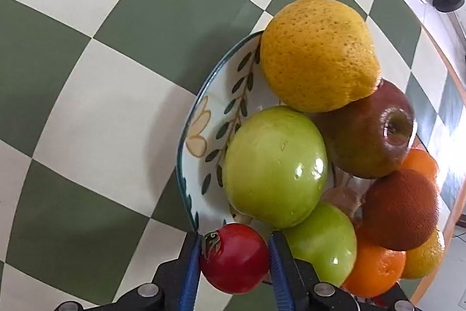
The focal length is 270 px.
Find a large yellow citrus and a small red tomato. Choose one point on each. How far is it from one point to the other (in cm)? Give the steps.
Large yellow citrus: pixel (319, 63), depth ≈ 11.5 cm
Small red tomato: pixel (234, 259), depth ≈ 11.1 cm
Difference in the image plane ≈ 9.7 cm
Depth difference = 11.5 - 11.1 = 0.4 cm
Straight-line distance = √(difference in the image plane² + depth difference²) = √(9.7² + 0.4²) = 9.7 cm
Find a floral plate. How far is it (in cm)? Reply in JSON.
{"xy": [236, 91], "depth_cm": 14.7}
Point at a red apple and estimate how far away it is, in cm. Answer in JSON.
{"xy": [370, 134], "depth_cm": 13.9}
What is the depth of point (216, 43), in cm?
14.9
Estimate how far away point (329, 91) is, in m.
0.124
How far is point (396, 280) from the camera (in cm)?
18.1
